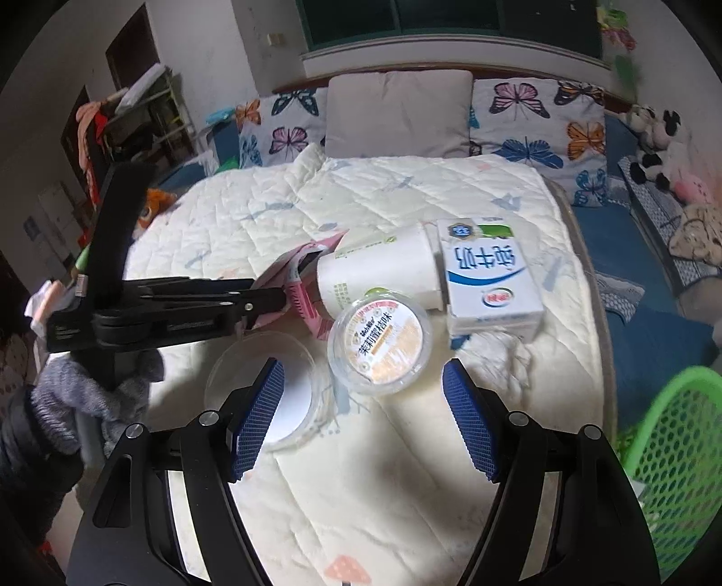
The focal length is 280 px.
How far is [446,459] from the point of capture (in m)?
0.142

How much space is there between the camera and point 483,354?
0.435 ft

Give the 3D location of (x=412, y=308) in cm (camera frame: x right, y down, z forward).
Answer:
(3.1, 1.1, 17.2)

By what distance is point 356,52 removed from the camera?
4.320 feet

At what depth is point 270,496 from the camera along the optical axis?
0.140 metres

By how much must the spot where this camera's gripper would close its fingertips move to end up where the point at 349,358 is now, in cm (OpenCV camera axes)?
(-1.0, 1.0, 5.8)

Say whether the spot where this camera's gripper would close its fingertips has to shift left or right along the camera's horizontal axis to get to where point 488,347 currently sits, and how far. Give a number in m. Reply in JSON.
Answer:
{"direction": "right", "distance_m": 0.065}

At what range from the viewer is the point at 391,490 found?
0.135 m

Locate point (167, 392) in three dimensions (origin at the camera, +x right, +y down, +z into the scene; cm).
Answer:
(-18.8, 9.8, 20.6)

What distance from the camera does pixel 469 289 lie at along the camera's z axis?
6.78 inches

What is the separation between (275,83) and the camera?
129.5cm

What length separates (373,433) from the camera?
0.533 ft

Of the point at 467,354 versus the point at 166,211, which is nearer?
the point at 467,354

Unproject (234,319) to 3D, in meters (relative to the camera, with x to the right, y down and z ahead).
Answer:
(-0.075, 0.017, 0.151)

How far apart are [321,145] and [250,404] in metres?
1.197

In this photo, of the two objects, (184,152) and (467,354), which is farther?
(184,152)

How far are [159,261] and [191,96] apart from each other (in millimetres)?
1732

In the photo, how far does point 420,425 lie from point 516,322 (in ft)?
0.293

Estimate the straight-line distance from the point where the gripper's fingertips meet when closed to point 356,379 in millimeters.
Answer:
57

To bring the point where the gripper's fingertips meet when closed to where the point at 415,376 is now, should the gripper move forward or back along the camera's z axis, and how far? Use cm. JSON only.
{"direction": "forward", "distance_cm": 2.9}

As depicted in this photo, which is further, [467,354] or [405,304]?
[405,304]

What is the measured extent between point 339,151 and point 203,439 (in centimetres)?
114.3

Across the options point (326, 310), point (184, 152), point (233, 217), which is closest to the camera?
point (326, 310)

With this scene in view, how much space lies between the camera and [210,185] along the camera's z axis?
1.813 feet

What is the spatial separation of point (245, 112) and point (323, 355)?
1325 millimetres

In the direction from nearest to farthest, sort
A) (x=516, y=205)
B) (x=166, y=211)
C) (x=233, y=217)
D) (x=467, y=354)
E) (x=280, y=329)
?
1. (x=467, y=354)
2. (x=280, y=329)
3. (x=516, y=205)
4. (x=233, y=217)
5. (x=166, y=211)

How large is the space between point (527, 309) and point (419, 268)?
75mm
